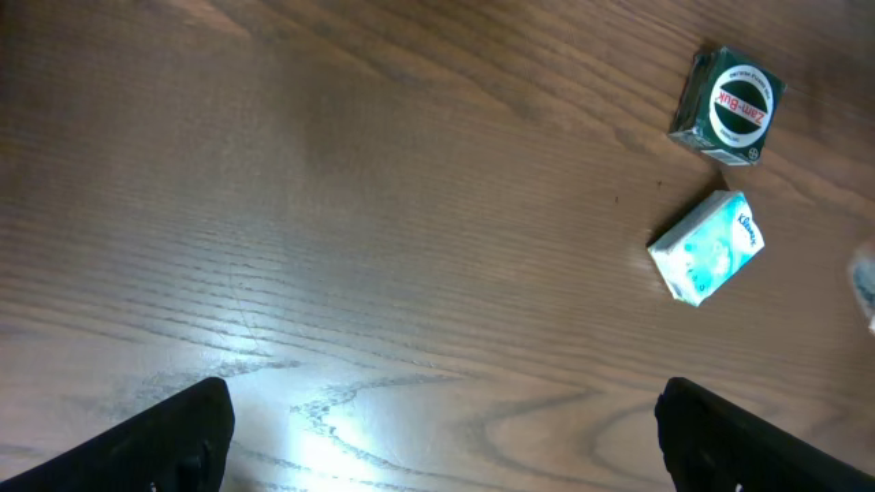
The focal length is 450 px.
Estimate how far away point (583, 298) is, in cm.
32.7
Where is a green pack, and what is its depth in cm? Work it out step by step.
Position in the image: (730, 97)
Opposite edges: (709, 154), (746, 57)
Size in pixels = √((746 - 709)² + (154 - 57)²) = 104 px
Real size ≈ 6.8 cm
Distance = focal length × real size / size in pixels = 450 × 6.8 / 104 = 29.4 cm
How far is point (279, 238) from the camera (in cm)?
26.4
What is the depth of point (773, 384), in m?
0.393
